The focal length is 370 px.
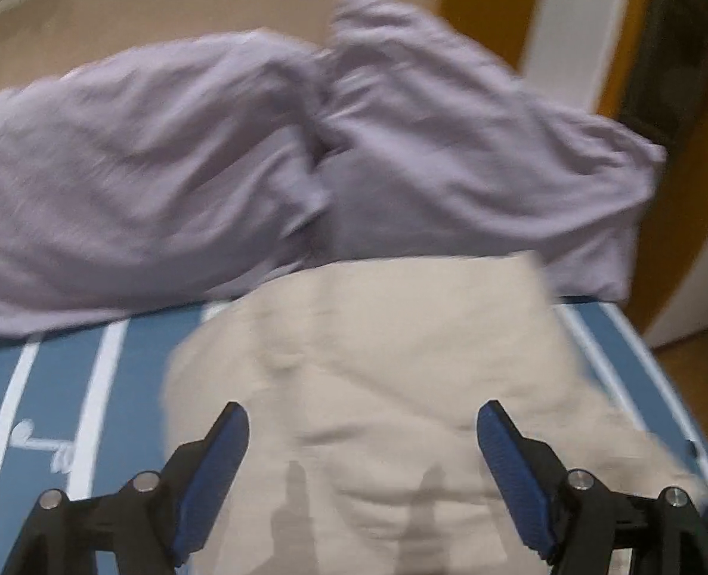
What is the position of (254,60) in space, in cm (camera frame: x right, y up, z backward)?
(-10.7, 24.5, -32.9)

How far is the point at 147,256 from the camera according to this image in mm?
355

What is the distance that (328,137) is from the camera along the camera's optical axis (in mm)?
415

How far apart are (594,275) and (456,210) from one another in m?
0.322

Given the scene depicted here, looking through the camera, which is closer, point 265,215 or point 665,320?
point 265,215

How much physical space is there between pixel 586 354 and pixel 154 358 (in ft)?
1.872

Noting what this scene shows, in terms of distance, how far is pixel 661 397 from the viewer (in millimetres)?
400

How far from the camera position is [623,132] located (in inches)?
18.09

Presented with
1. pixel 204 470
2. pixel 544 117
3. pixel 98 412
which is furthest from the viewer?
pixel 544 117

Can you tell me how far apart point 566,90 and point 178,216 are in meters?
0.643

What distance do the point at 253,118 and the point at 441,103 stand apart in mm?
207

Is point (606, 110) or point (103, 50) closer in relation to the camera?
point (103, 50)

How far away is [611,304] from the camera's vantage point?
0.565 m

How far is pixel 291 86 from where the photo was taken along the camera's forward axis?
37.0cm

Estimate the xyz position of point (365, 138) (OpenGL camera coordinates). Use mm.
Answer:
(12, 165, -382)

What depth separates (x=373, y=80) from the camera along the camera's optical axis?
0.369 metres

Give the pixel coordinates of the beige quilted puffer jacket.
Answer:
(396, 402)

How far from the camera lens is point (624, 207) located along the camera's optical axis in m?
0.498
